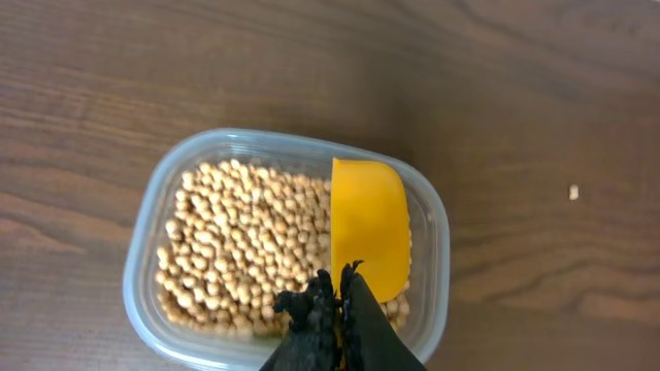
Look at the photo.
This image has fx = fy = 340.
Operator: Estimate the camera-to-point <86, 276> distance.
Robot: 213 mm
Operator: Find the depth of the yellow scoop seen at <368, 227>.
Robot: 120 mm
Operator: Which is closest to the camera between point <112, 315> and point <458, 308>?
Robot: Point <112, 315>
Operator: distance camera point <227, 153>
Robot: 185 mm
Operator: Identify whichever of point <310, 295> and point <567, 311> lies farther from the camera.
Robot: Point <567, 311>
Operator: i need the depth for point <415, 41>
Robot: 309 mm
